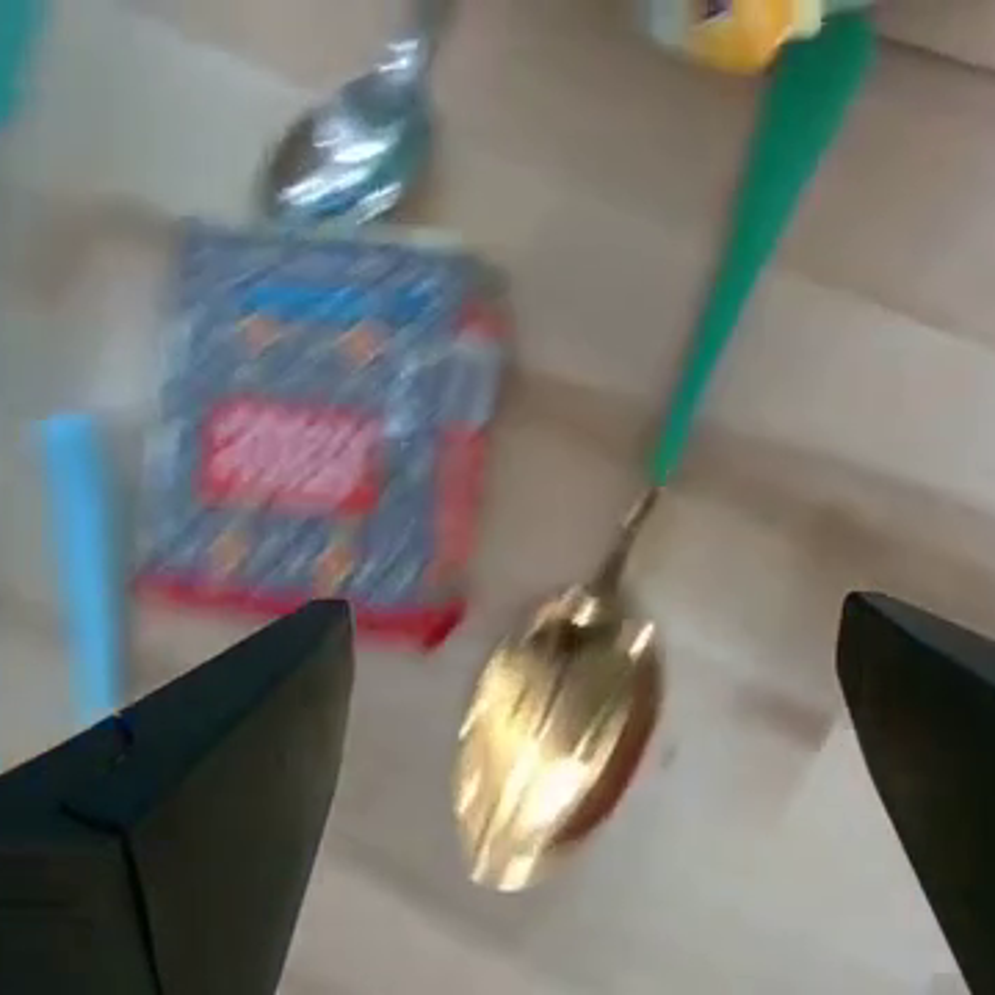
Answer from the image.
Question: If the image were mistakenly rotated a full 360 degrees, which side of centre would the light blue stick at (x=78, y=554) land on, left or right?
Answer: Left.

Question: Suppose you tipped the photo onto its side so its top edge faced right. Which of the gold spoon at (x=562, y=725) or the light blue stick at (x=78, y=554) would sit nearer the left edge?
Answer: The gold spoon.

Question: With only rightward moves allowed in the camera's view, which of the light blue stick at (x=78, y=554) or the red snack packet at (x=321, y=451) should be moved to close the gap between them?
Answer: The light blue stick.

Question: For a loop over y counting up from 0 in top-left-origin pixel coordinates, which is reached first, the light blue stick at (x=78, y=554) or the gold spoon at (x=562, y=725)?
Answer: The light blue stick.

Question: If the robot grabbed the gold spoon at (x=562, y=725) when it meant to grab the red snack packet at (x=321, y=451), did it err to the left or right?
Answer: Right.

